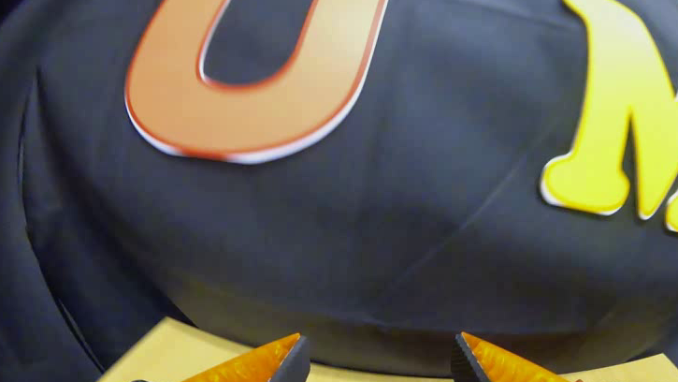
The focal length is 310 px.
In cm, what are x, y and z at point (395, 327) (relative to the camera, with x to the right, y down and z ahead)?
(5.3, 15.5, 26.8)

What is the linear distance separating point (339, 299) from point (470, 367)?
0.642ft

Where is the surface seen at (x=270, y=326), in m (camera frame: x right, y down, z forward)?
(-0.096, 0.196, 0.348)

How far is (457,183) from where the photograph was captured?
198 mm

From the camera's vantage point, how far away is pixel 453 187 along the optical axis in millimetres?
199

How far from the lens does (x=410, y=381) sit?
354mm

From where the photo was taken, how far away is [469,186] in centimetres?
19.7

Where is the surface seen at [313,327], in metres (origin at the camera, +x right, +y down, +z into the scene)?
(-0.035, 0.179, 0.319)

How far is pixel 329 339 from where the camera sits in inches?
12.82

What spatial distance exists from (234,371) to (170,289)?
0.36 metres

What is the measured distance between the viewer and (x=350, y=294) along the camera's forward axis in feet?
0.89

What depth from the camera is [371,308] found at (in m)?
0.27

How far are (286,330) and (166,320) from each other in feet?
0.92

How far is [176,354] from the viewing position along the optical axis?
14.67 inches

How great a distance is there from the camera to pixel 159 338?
39.3 centimetres

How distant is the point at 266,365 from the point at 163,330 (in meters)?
0.47
